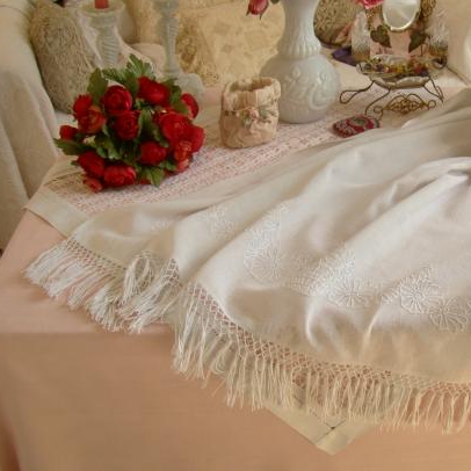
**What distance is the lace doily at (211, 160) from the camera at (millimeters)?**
~1702 mm

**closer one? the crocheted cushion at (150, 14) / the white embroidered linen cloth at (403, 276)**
The white embroidered linen cloth

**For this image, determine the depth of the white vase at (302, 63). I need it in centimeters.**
~176.3 cm

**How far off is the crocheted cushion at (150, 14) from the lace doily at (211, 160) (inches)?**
~44.8 in

